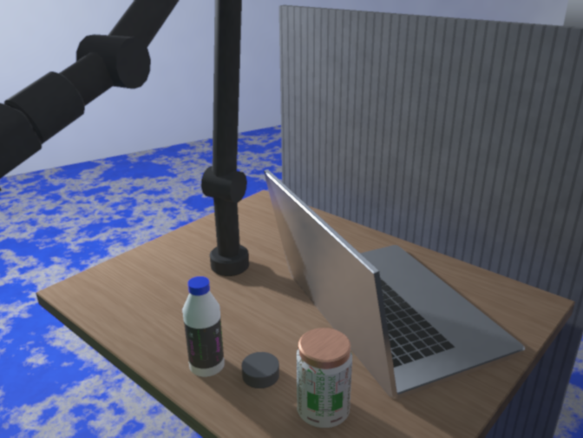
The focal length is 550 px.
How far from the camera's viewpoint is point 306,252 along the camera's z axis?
2.900ft

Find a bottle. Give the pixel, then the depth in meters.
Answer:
(203, 328), 0.772 meters

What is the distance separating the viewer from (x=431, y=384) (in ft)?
2.58

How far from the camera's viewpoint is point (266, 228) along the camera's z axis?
1225mm

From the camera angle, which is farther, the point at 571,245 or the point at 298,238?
the point at 571,245

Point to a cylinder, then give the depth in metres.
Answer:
(260, 369), 0.792 metres

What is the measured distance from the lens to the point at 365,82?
1.20 m

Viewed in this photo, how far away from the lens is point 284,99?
1375 millimetres

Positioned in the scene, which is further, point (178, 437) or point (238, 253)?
point (178, 437)

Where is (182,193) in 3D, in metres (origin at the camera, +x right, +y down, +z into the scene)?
(-0.575, -0.135, 2.899)

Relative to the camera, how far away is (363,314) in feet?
2.42

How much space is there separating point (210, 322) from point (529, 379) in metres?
0.77

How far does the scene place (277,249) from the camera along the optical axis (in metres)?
1.14

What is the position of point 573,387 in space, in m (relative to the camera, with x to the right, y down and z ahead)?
(0.827, 0.492, 1.629)

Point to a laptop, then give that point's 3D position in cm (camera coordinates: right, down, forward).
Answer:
[413,301], at (21.1, 14.2, 95.6)

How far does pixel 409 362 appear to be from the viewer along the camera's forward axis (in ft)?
2.68

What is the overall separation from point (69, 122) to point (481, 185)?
0.80m

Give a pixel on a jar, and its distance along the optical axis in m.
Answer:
(324,377), 0.679 m

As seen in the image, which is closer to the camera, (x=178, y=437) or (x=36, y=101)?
(x=36, y=101)

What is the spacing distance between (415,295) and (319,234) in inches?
11.10

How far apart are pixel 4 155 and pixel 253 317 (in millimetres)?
507
